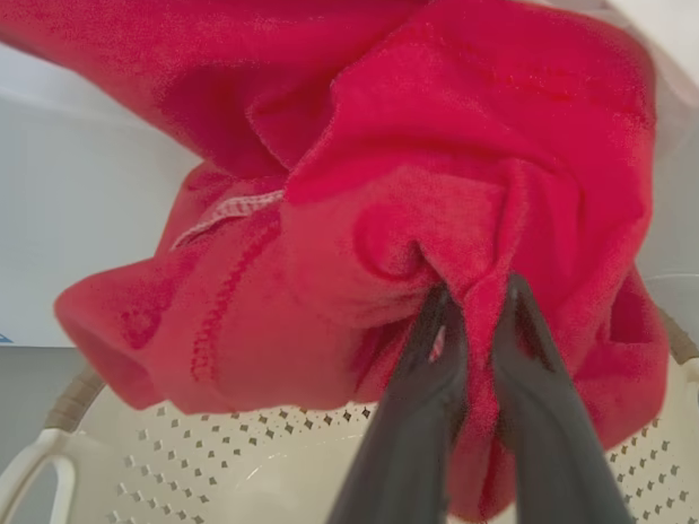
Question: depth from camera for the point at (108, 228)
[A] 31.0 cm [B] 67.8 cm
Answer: A

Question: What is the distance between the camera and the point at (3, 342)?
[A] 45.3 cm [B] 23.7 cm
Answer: A

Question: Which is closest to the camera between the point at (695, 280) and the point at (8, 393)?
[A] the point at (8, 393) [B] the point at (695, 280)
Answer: B

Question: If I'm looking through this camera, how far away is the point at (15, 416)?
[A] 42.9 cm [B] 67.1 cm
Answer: A

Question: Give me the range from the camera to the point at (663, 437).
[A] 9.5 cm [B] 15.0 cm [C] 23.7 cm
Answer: C

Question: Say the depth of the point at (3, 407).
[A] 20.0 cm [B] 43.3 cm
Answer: B

